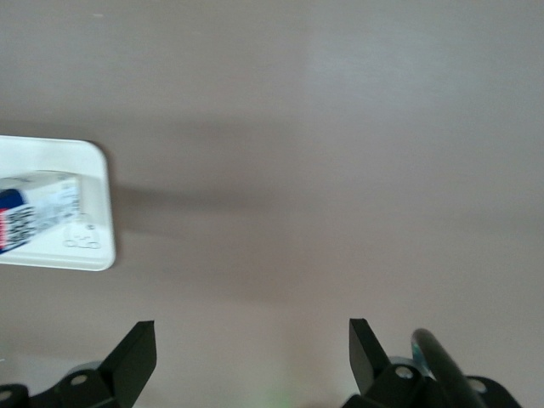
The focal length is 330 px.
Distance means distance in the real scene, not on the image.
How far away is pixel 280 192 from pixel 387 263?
0.684 feet

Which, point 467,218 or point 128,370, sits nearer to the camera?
point 128,370

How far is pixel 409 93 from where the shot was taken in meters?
0.45

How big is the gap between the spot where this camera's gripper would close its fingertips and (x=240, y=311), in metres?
0.43

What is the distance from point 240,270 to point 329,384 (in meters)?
0.29

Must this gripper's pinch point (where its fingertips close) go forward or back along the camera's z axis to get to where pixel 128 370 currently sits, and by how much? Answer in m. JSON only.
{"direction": "back", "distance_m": 0.042}

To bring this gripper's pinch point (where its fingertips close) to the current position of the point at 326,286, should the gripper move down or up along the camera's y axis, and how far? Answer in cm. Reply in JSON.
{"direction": "down", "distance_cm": 7.4}

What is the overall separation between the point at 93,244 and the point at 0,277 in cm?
20.5

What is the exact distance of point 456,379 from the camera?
0.10 metres

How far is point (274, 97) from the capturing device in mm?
458

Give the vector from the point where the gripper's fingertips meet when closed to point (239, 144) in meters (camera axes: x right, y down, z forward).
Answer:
(-0.040, -0.148, 0.318)

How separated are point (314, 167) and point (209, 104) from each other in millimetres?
176

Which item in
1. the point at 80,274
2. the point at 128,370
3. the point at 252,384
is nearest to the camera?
the point at 128,370

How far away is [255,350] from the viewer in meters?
0.60

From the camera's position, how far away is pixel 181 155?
492 millimetres

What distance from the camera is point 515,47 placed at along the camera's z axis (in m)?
0.42

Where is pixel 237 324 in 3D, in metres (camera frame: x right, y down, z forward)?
(-0.065, 0.211, 0.582)

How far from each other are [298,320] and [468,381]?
0.50 metres

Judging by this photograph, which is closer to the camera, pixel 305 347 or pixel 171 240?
pixel 171 240

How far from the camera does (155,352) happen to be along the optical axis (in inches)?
5.88

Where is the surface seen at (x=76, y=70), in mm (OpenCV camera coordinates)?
(-281, -192, 463)

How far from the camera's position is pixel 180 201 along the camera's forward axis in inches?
20.29

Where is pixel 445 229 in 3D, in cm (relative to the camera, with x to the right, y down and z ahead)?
(26.4, 3.8, 50.4)

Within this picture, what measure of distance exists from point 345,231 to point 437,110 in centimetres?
21.6

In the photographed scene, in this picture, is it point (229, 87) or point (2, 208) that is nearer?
point (2, 208)

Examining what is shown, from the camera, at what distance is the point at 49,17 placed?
443mm

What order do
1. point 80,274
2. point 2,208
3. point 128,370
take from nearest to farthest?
point 128,370, point 2,208, point 80,274
